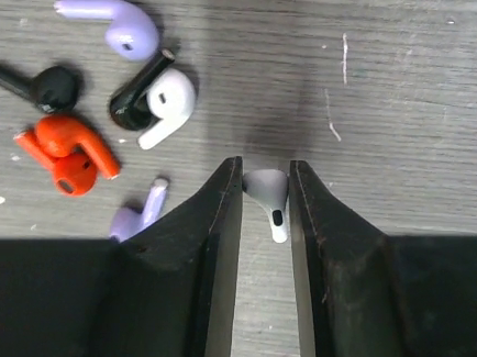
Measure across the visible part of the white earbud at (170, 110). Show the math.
Real size ~ 1.4 cm
Edge pixels: (148, 107), (191, 114)
Apparent size = sqrt((191 - 148)**2 + (114 - 107)**2) = 44 px
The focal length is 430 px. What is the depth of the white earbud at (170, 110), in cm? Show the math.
Distance = focal length * real size / apparent size = 430 * 1.4 / 44 = 13.7 cm
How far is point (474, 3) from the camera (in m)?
0.13
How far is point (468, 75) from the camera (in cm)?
13.9
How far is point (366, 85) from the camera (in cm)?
14.2
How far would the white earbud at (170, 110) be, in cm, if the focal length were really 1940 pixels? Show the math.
Distance = focal length * real size / apparent size = 1940 * 1.4 / 44 = 61.7 cm
